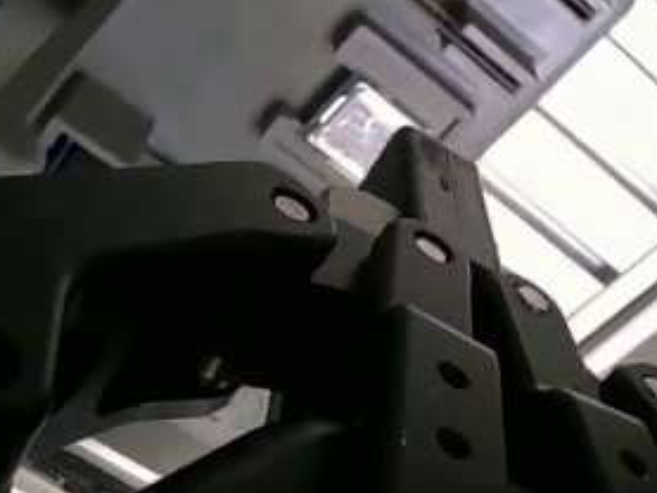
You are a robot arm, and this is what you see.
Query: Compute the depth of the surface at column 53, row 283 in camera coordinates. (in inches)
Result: 3.3 inches
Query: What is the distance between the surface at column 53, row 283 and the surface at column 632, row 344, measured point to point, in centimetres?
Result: 37.7 centimetres
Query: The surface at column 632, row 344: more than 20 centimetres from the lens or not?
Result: Yes
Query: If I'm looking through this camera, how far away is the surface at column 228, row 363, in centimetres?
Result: 11.2 centimetres
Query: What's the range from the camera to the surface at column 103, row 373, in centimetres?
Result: 10.0 centimetres
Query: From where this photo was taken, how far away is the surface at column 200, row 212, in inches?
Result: 4.1 inches
